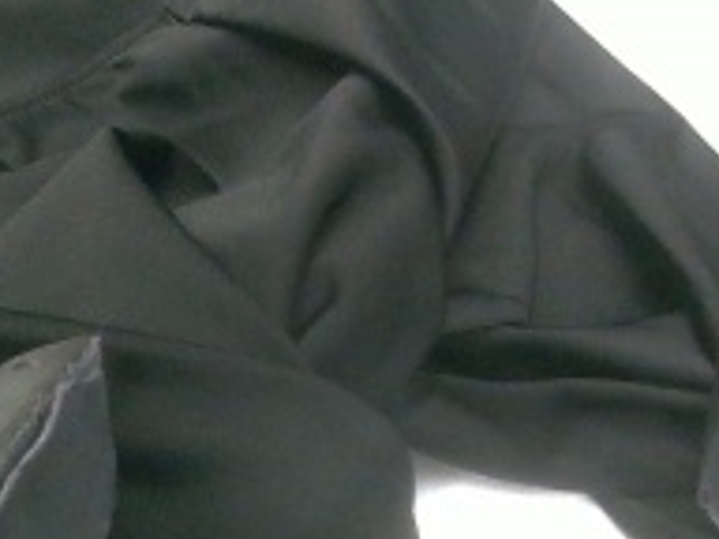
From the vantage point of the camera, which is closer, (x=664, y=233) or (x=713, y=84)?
(x=664, y=233)

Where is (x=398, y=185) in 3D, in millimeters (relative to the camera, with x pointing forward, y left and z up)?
(181, -8, 18)

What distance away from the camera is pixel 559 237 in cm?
19.0

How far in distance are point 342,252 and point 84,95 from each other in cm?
7.2

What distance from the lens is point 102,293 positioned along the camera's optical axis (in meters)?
0.15

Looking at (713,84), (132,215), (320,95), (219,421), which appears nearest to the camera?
(219,421)

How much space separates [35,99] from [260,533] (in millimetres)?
115

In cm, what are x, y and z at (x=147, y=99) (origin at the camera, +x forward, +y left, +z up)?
(18.8, 4.9, 3.9)

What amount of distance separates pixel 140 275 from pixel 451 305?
0.07 metres

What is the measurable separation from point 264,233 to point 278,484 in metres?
0.06

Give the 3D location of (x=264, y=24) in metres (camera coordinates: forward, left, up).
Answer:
(0.198, 0.023, 0.058)

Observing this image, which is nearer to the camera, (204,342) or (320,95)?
(204,342)

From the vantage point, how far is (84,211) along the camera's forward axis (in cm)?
16.0

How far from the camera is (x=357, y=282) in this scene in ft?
0.55

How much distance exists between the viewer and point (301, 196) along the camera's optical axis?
0.17 metres

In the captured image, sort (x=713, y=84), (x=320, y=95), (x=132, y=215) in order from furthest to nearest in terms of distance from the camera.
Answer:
(x=713, y=84) → (x=320, y=95) → (x=132, y=215)

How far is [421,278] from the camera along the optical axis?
174 mm

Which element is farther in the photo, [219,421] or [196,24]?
[196,24]

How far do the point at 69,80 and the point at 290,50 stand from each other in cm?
5.2

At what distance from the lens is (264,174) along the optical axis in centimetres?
18.1

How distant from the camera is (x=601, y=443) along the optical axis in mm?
168

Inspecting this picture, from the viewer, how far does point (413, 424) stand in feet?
0.55

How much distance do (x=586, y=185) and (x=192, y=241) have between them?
0.312ft
